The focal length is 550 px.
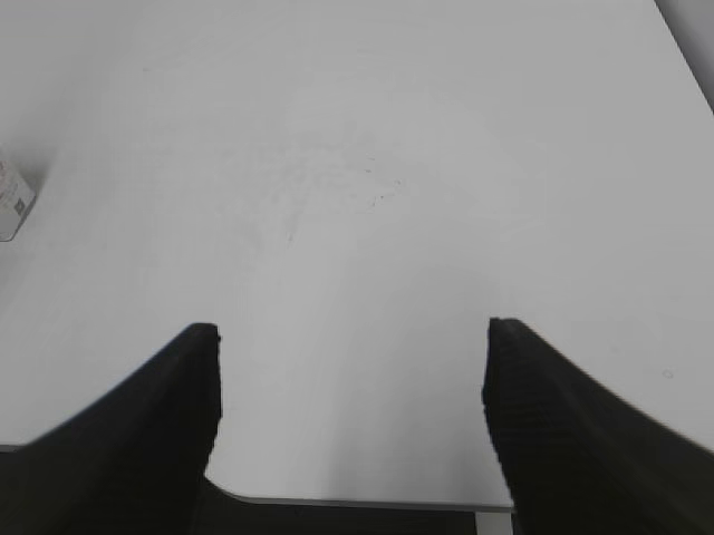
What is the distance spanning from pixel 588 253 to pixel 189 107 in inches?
14.99

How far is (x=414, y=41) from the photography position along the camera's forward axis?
585mm

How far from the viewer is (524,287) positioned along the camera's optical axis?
1.323ft

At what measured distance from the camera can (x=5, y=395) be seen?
360 mm

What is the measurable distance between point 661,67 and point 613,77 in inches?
2.12

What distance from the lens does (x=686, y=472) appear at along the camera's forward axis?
0.218 ft

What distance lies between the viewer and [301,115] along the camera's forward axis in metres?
0.518

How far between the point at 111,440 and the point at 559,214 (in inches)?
16.53

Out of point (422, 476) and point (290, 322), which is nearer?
point (422, 476)

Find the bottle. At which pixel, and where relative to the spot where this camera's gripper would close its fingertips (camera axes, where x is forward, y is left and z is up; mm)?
(12,207), offset (310, 269, 56)

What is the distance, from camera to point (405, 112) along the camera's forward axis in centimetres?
52.0

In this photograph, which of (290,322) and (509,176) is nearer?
(290,322)

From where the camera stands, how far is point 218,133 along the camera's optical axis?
1.658 ft

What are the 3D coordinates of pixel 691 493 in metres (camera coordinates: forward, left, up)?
(0.061, -0.037, -0.027)

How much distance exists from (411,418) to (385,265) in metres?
0.118

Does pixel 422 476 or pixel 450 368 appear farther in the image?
pixel 450 368

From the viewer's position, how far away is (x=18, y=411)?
0.353 meters

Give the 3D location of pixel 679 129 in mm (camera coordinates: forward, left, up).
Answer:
(499, -289, 106)
